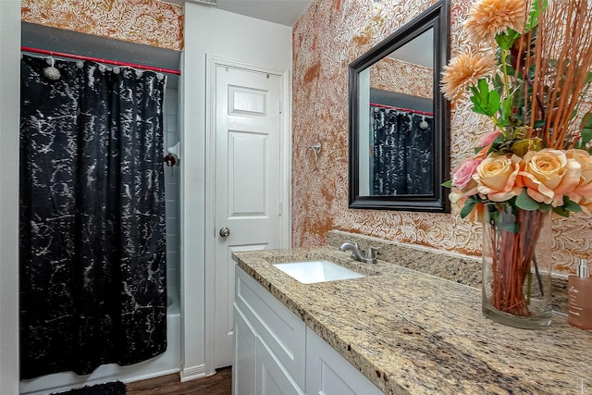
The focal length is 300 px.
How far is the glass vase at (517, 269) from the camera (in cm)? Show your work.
Opposite edges: (519, 209), (516, 327)
Physical size ≈ 24.7 cm
Size in the image = √((519 − 516)² + (327 − 209)²) = 118 px
Depth = focal length × physical size ÷ size in the image = 300 × 24.7 ÷ 118 = 62.8 cm
